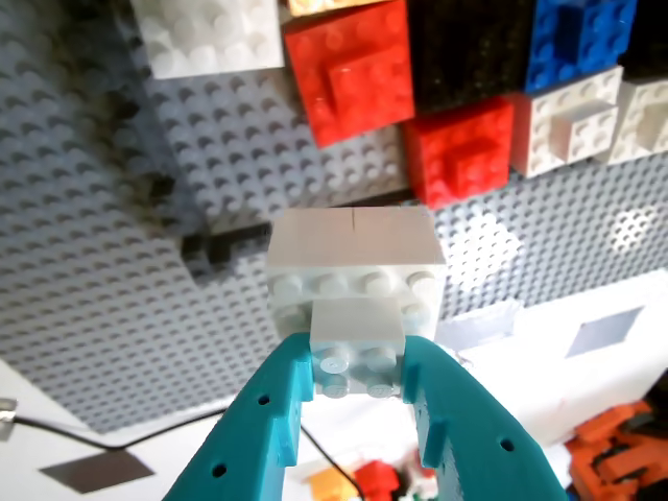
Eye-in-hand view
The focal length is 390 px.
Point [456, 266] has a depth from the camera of 186mm.
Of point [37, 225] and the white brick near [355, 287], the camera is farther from point [37, 225].
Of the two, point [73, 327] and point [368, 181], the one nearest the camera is point [368, 181].
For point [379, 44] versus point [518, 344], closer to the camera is point [379, 44].
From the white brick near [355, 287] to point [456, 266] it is 89mm.
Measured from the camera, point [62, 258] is 147mm away.
